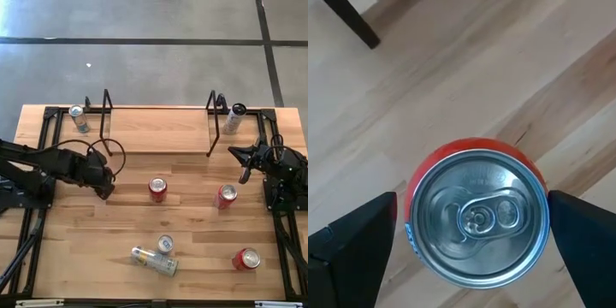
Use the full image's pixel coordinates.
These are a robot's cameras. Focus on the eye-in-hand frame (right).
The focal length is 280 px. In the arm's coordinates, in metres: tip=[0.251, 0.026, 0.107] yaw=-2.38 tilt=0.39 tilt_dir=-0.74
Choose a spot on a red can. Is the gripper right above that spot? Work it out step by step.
Red can: pixel (477, 213)
Spot straight below the gripper: (474, 204)
Error right in the image ≈ 0.001 m
Error up in the image ≈ -0.004 m
Image right, in the arm's axes = (cos(yaw), sin(yaw)) = (cos(-2.38), sin(-2.38)) = (-0.724, -0.690)
Image up, in the arm's axes = (-sin(yaw), cos(yaw)) = (0.690, -0.724)
Move = error right × image right + error up × image up = 0.001 × (-0.724, -0.690) + (-0.004) × (0.690, -0.724) = (-0.003, 0.002) m
Goal = tip + move = (0.251, 0.026) + (-0.003, 0.002) = (0.248, 0.028) m
Length of the move = √((-0.003)² + 0.002²) = 0.004 m
Lined up (within 0.02 m)? 0.004 < 0.02, so yes
